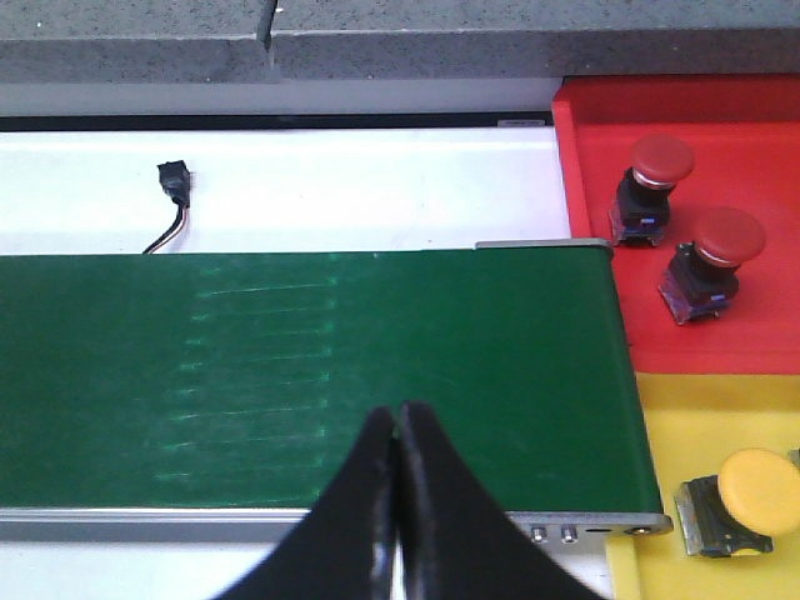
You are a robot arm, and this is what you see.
When the red button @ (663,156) and the small black connector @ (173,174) are compared, the object closer to the robot's fingertips is the red button.
To line up with the gripper, the yellow tray @ (701,418) should be shifted sideways, as seen in the image, to the left.
Looking at the image, the small black connector is positioned relative to the yellow tray @ (701,418) in this vertical direction: up.
